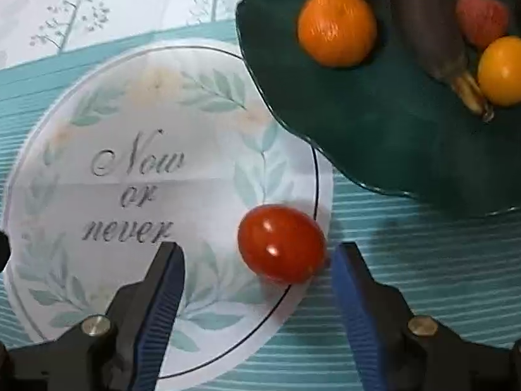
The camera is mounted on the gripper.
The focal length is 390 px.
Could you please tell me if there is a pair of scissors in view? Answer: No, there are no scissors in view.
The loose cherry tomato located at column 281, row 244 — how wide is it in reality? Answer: about 3.4 centimetres
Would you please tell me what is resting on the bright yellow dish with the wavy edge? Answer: The dish with the wavy edge is actually dark green, and it has several pieces of what look like fruit on it.
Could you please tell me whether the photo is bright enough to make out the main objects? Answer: Yes, the lighting is bright enough to see the main objects clearly, although the image is a little soft.
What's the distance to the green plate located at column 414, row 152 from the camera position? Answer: about 15.8 centimetres
